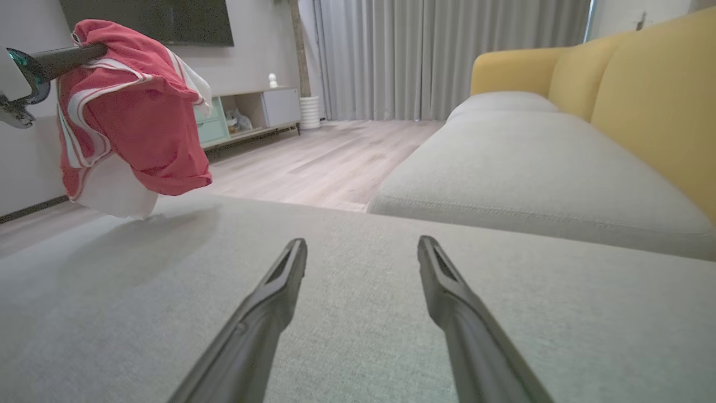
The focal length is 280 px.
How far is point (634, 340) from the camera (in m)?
0.169
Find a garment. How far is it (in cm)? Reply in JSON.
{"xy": [133, 117], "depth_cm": 30.0}
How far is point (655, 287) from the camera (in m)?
0.213
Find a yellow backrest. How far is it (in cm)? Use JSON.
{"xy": [659, 94], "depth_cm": 63.8}
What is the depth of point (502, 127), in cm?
87.1
